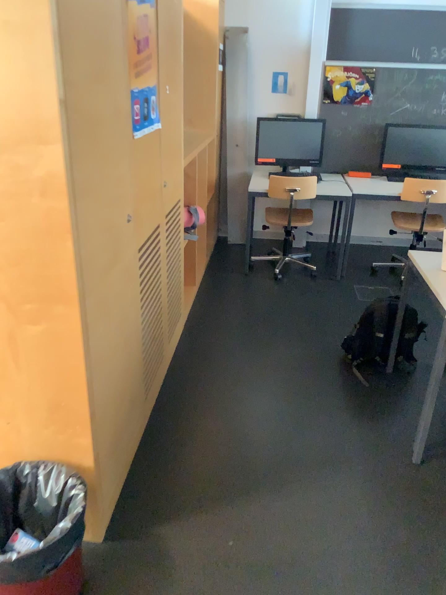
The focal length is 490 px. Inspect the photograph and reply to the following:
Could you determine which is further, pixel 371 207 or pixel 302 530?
pixel 371 207

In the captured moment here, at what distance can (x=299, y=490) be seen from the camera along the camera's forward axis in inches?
78.2

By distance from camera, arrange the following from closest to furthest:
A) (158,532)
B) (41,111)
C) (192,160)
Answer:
(41,111) < (158,532) < (192,160)

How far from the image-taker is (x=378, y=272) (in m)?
4.24

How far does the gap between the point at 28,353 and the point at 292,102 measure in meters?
3.73

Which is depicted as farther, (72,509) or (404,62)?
(404,62)

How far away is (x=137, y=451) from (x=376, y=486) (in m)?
1.01

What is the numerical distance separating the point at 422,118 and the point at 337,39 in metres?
1.00

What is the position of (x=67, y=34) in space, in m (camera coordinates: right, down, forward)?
(-0.37, -0.61, 1.18)

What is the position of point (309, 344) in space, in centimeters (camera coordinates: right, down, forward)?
(54, 33, 309)

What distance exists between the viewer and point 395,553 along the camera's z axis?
5.72 ft

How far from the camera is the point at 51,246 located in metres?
1.30

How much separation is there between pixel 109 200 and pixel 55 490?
2.99ft

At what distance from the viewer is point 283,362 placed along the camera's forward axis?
288 centimetres

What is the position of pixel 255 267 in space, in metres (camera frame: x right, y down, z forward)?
(0.29, -0.21, 4.28)

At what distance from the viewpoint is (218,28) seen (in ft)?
13.9

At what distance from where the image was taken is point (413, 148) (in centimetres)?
423

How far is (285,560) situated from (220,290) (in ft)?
7.64

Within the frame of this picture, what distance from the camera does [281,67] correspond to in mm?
4422

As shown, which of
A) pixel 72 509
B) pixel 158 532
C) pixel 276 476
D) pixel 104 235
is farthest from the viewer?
pixel 276 476

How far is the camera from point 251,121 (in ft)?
15.1

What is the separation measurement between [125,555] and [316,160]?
3541 millimetres

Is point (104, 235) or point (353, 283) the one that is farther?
point (353, 283)
